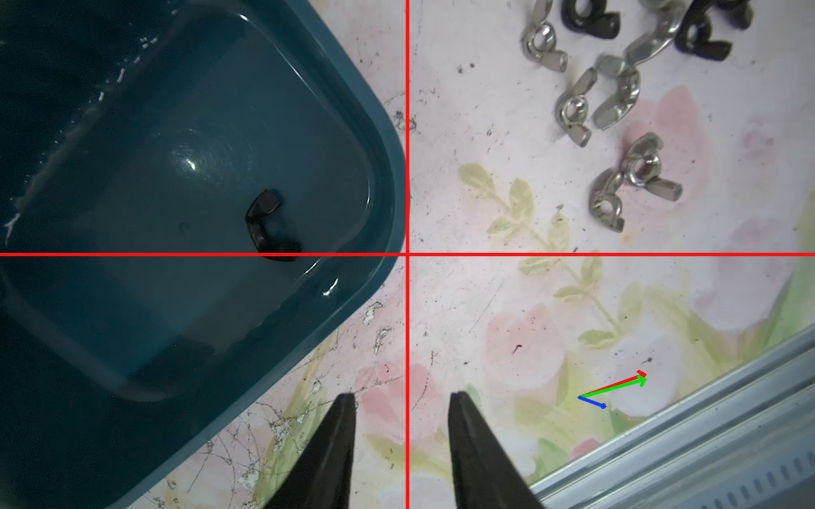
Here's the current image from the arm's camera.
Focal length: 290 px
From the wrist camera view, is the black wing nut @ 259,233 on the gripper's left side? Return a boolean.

True

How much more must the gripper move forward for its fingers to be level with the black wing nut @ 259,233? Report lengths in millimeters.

88 mm

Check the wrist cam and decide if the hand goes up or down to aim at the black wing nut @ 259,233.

Up

